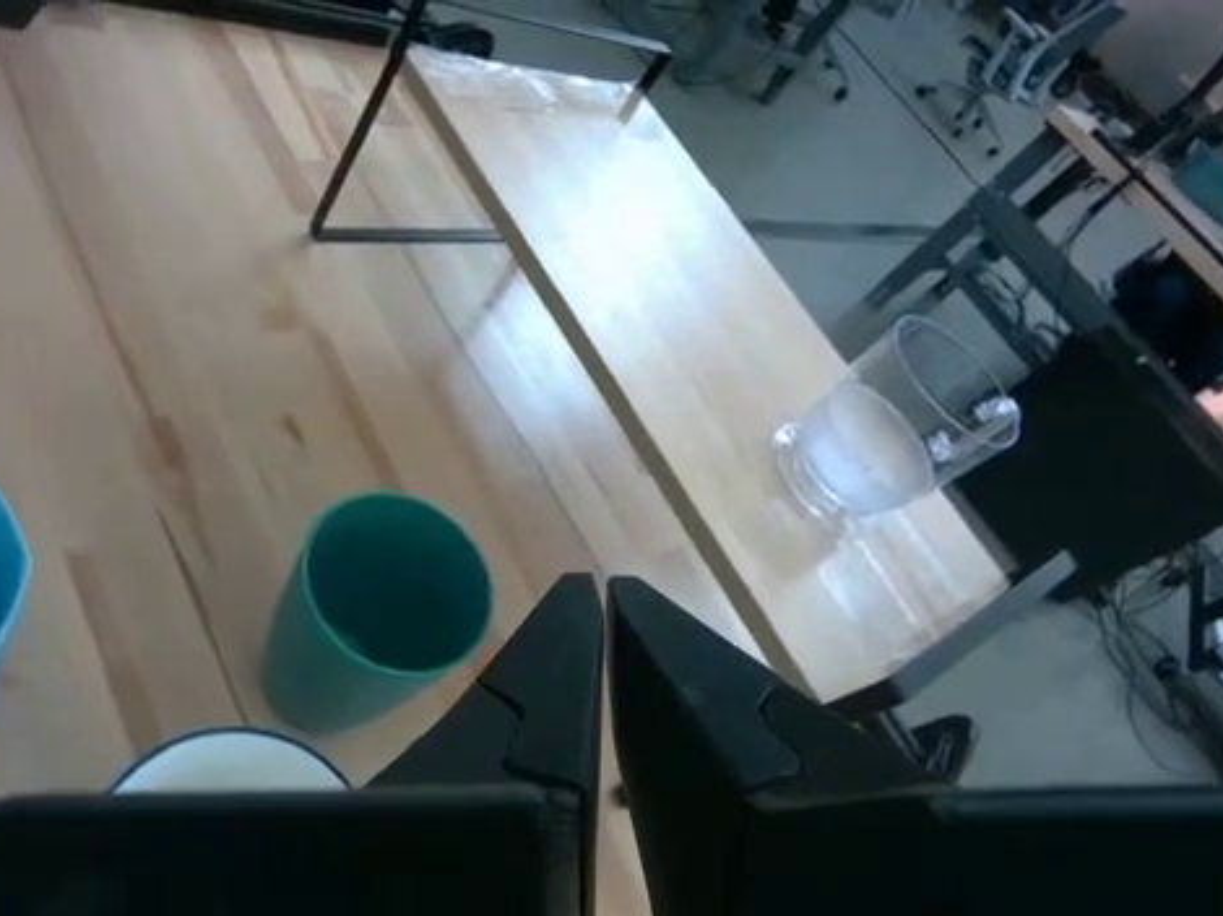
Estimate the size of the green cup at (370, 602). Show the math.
Real size ~ 10.5 cm
Edges: (263, 674), (469, 537)
Size in the image = sqrt((469 - 263)**2 + (674 - 537)**2) = 247 px
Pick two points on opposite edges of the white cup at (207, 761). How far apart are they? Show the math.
Real size ~ 5.5 cm
Edges: (139, 761), (326, 761)
Size in the image = 326 - 139 = 187 px
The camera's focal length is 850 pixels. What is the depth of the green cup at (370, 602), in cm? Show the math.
Depth = focal length * real size / size in the image = 850 * 10.5 / 247 = 36.1 cm
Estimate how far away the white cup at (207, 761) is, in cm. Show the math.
Depth = focal length * real size / size in the image = 850 * 5.5 / 187 = 25.0 cm
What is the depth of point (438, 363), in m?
0.552
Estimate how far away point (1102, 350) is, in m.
2.324
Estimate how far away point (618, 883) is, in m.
0.415
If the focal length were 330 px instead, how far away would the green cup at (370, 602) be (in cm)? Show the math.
Depth = focal length * real size / size in the image = 330 * 10.5 / 247 = 14.0 cm
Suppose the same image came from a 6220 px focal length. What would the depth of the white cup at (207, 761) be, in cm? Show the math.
Depth = focal length * real size / size in the image = 6220 * 5.5 / 187 = 182.9 cm
